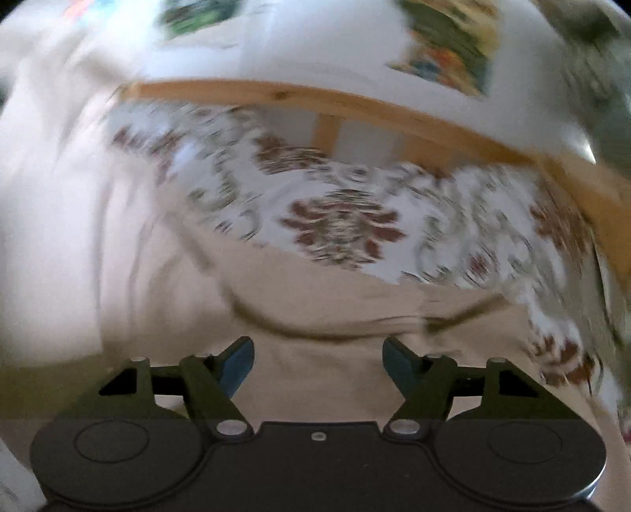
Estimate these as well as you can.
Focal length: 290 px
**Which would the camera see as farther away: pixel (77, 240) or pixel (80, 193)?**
pixel (80, 193)

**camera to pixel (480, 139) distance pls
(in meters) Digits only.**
0.524

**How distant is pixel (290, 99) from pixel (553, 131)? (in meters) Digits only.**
0.671

